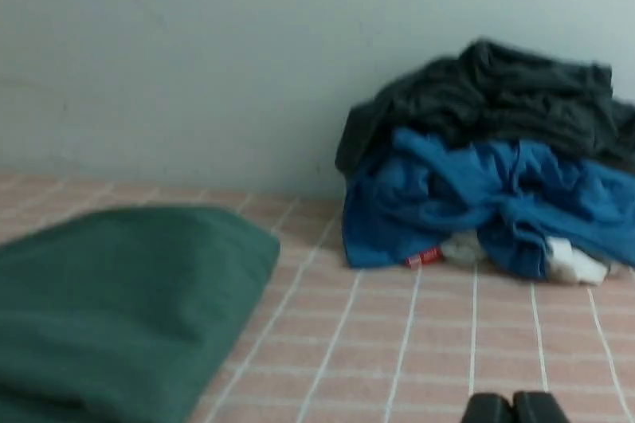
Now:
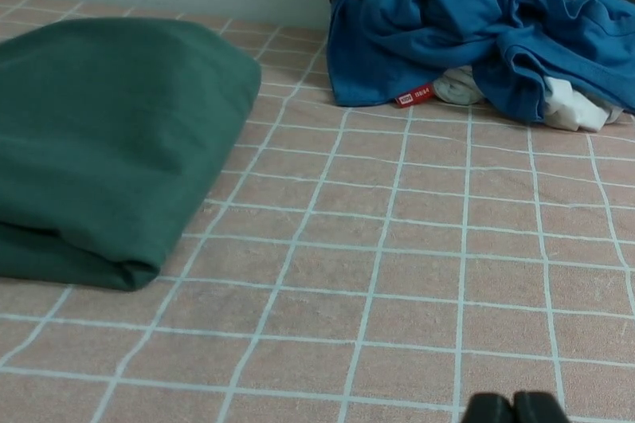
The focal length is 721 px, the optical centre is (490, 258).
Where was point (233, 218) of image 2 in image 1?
[248, 380]
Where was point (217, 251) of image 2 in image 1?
[233, 414]
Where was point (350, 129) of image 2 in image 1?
[361, 290]
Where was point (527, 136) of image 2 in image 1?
[531, 291]
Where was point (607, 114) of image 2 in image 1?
[606, 268]
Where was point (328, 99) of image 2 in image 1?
[342, 263]
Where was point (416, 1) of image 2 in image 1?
[424, 178]
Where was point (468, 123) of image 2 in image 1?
[474, 281]
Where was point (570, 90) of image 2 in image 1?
[569, 249]
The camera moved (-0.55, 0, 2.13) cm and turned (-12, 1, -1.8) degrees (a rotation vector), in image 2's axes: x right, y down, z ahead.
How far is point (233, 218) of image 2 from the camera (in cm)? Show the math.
Match in image 1: (248, 380)
Lens distortion: small
Without the rotation = (248, 380) rotated by (12, -1, 1.8) degrees = (236, 220)
Shift in x = 236 - 233 = 3 px, too small to triangulate
Depth by eye ≈ 42.6 cm
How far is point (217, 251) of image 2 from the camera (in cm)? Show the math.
Match in image 1: (233, 414)
Lens distortion: small
Without the rotation = (233, 414) rotated by (12, -1, 1.8) degrees = (222, 253)
Shift in x = 222 - 217 = 5 px, too small to triangulate
Depth by eye ≈ 39.5 cm
